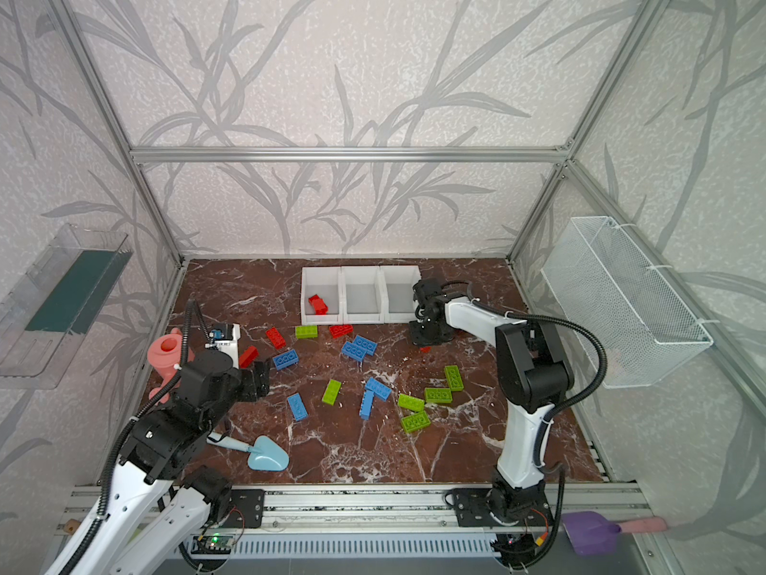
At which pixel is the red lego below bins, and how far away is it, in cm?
(338, 331), 102.1 cm
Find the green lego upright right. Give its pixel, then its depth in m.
(456, 384), 0.916 m
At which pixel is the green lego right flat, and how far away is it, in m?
(432, 394), 0.896 m
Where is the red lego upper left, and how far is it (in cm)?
(278, 341), 99.8 cm
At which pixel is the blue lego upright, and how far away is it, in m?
(367, 406), 0.871 m
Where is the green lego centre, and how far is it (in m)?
(329, 396), 0.908 m
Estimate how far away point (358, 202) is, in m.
1.113
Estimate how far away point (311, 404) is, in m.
0.901
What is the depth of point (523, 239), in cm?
118.7
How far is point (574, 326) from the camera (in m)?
0.521
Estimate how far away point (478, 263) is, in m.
1.224
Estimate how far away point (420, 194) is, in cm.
108.9
